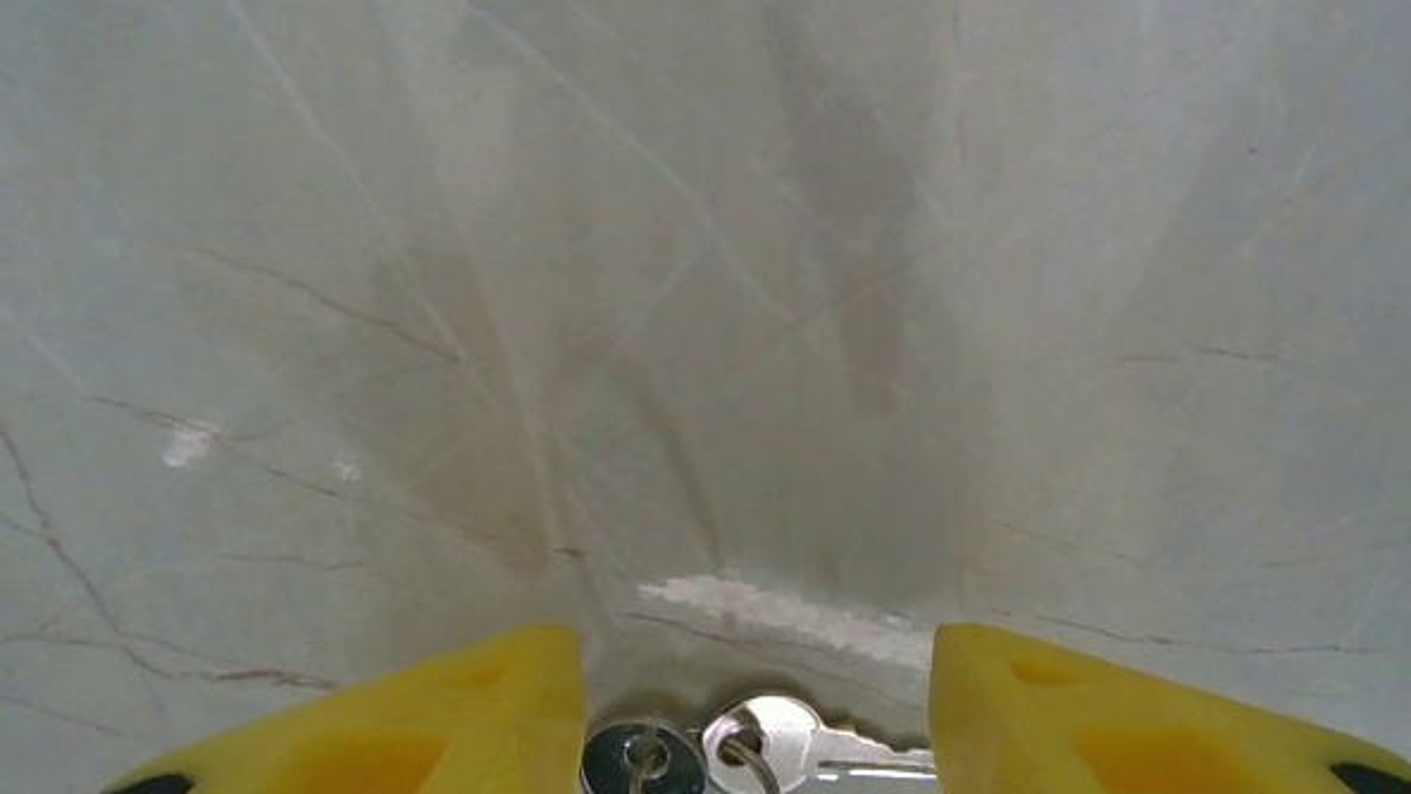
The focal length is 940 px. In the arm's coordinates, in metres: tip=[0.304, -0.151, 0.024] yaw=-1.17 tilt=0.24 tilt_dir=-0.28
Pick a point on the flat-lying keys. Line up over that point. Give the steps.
Flat-lying keys: at (635, 759)
Spot straight below the gripper: (745, 629)
Error right in the image ≈ -0.013 m
Error up in the image ≈ -0.015 m
Image right, in the arm's axes = (cos(yaw), sin(yaw)) = (cos(-1.17), sin(-1.17)) = (0.390, -0.921)
Image up, in the arm's axes = (-sin(yaw), cos(yaw)) = (0.921, 0.390)
Move = error right × image right + error up × image up = -0.013 × (0.390, -0.921) + (-0.015) × (0.921, 0.390) = (-0.019, 0.006) m
New position = tip + move = (0.304, -0.151) + (-0.019, 0.006) = (0.285, -0.145) m
Length of the move = √((-0.019)² + 0.006²) = 0.01992 m
Lined up already (within 0.02 m)? 0.01992 < 0.02, so yes
